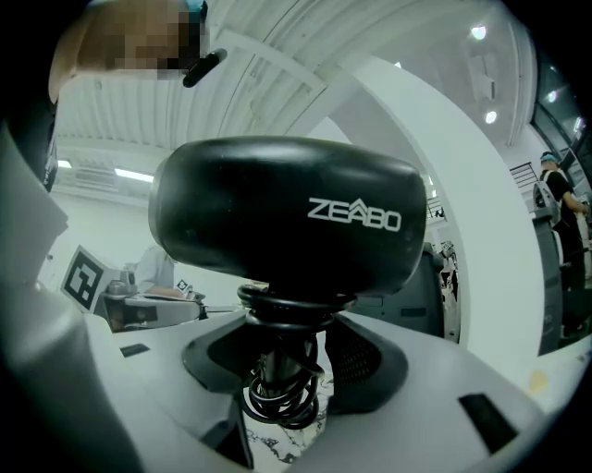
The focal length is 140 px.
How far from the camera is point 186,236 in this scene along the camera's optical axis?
0.07m

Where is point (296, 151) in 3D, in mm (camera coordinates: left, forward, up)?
(0, 62, 43)

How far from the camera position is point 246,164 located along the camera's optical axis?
0.06 meters

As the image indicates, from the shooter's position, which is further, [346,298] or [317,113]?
[317,113]

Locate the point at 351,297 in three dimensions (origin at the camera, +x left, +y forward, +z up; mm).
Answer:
(-34, 79, -36)

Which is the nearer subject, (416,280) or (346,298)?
(346,298)

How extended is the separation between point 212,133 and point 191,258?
2079 mm

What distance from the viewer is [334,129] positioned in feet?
7.04

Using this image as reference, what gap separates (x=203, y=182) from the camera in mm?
62

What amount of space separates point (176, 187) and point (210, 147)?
0.03 metres

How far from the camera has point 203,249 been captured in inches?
2.79

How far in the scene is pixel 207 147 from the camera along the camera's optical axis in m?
0.07

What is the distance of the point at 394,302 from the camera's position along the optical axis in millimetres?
558

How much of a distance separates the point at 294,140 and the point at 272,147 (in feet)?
0.04

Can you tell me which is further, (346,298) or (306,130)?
(306,130)

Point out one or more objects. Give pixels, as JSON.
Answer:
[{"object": "coiled cord", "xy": [278, 393]}, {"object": "black hair dryer", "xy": [204, 68]}]

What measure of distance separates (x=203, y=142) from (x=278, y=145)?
51 mm

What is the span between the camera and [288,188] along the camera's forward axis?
60 mm
